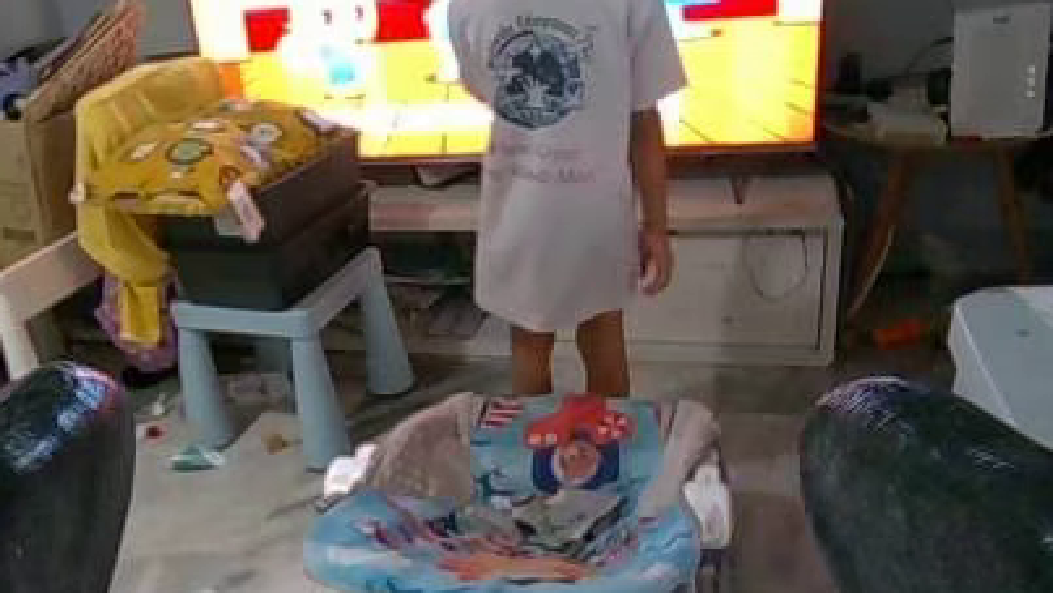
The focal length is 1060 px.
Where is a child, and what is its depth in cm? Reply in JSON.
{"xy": [563, 43], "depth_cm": 120.9}
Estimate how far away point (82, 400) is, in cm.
9.3
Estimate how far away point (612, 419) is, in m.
1.349
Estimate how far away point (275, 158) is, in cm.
160.0
